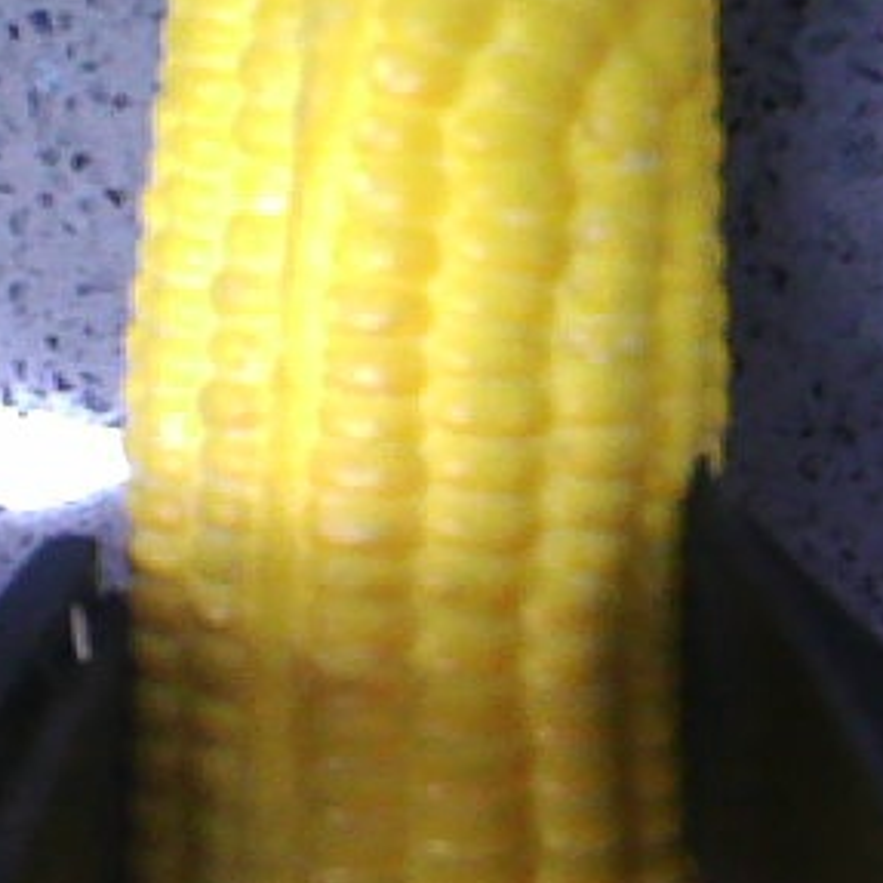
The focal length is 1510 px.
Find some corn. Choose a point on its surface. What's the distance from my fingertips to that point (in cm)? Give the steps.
Where the fingertips would meet: pixel (407, 644), depth ≈ 11.7 cm
Corn: pixel (429, 355), depth ≈ 9.9 cm
Forward = object depth - fingertip depth = 9.9 - 11.7 = -1.8 cm
Right of the fingertips ≈ 0.1 cm
Down from the fingertips ≈ -2.4 cm
Straight-line distance = sqrt(forward^2 + right^2 + down^2) = sqrt((-1.8)^2 + 0.1^2 + (-2.4)^2) = 3.0 cm
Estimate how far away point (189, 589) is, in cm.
10.2
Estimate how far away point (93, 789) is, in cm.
7.9
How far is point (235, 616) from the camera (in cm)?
10.0
